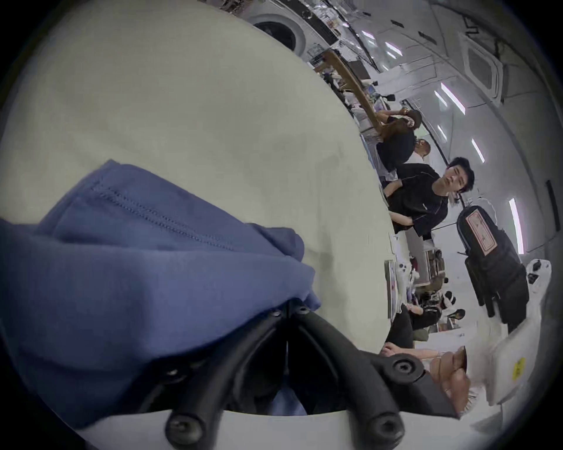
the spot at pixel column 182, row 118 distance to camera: 0.082 m
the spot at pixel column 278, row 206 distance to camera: 0.127 m
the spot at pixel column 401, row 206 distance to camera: 0.917 m
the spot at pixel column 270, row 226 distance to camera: 0.115 m
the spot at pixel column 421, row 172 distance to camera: 0.825 m
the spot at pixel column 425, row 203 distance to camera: 0.807 m
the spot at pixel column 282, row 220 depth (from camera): 0.126 m
